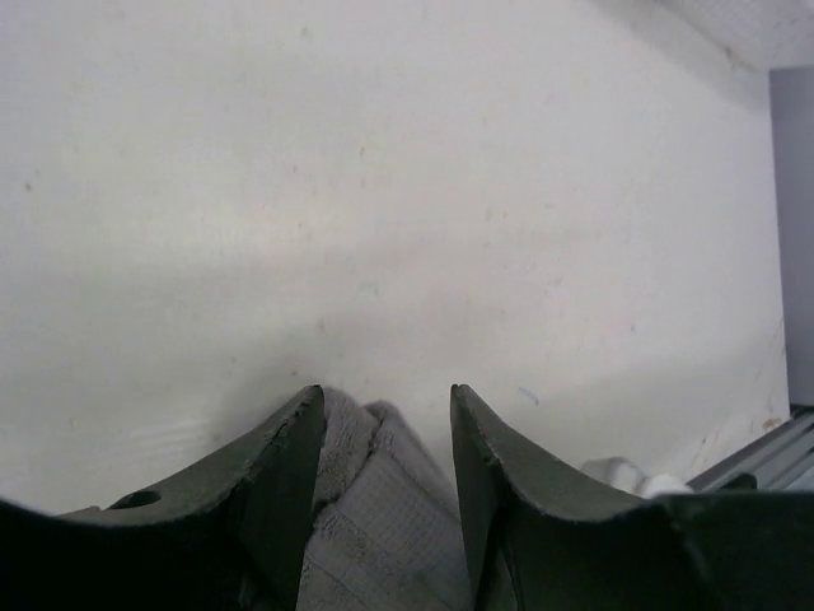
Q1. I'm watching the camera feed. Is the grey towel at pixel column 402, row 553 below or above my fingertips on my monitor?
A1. below

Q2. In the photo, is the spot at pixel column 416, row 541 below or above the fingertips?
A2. below

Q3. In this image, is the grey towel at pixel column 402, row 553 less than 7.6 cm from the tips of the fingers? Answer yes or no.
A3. no

